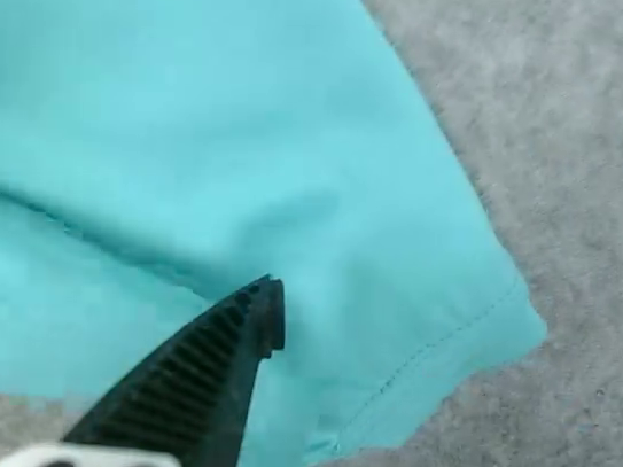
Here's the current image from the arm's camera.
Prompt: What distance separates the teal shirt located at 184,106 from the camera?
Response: The camera is 5.7 in from the teal shirt located at 184,106.

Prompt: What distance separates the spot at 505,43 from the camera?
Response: The camera is 6.2 in from the spot at 505,43.

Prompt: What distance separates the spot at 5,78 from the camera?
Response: The camera is 5.4 in from the spot at 5,78.

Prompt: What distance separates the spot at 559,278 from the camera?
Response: The camera is 7.4 in from the spot at 559,278.

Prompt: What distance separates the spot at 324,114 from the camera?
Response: The camera is 5.9 in from the spot at 324,114.

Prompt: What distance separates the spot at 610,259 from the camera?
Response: The camera is 7.4 in from the spot at 610,259.

